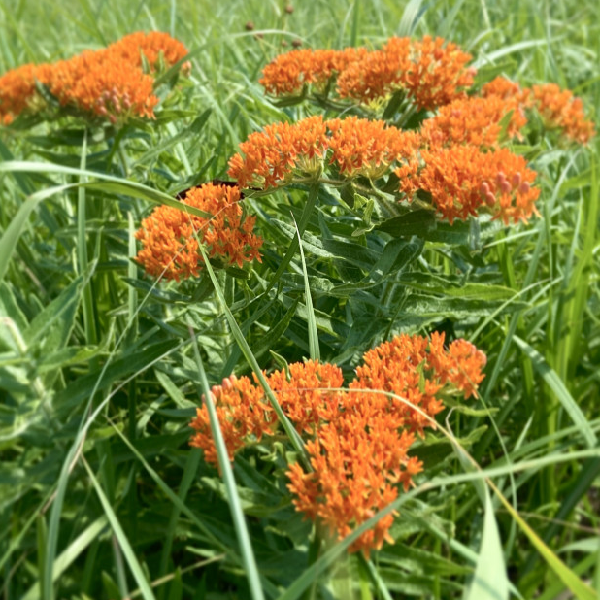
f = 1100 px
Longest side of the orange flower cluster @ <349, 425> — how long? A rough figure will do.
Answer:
Roughly 8 cm.
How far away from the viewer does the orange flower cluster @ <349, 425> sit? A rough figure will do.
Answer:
It's about 32 cm away.
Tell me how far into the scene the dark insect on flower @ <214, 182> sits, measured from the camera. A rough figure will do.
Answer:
Around 42 cm.
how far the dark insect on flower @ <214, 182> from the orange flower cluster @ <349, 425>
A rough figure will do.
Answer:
Around 14 cm.
